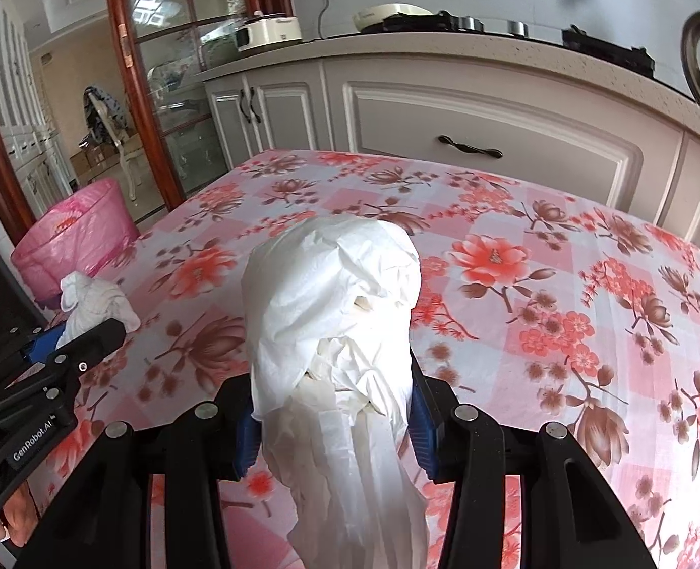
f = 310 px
Taking pixel (228, 183) as the closer one, how much farther is pixel (149, 45), in centimeters? Return JSON.
Answer:
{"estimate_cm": 39.1}
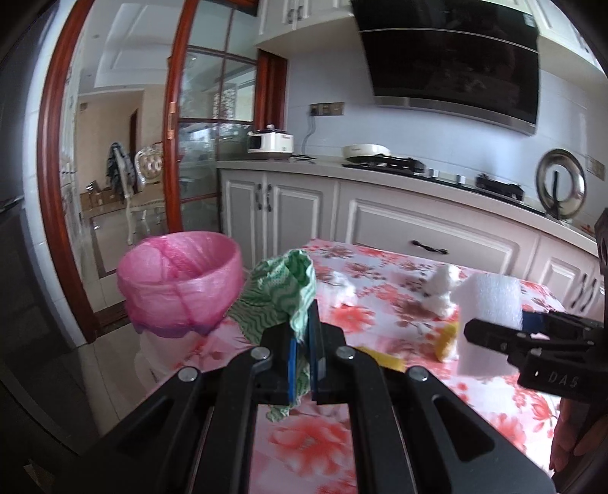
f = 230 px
Taking pixel (265, 271) as the closer one, how much farther is pixel (444, 150), in centimeters? Return JSON.
Answer:
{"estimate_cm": 88.8}
